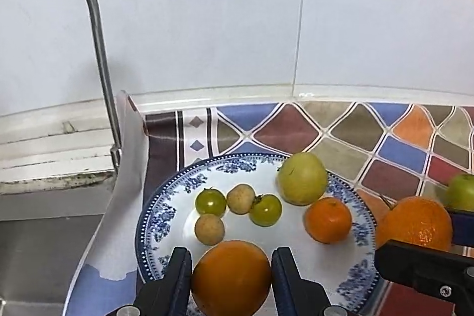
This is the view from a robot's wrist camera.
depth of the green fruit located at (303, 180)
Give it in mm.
281
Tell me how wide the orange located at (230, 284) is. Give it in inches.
1.3
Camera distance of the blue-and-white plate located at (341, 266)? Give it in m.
0.242
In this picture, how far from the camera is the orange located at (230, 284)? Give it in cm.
10.7
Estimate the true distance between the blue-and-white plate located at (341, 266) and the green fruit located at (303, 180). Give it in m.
0.087
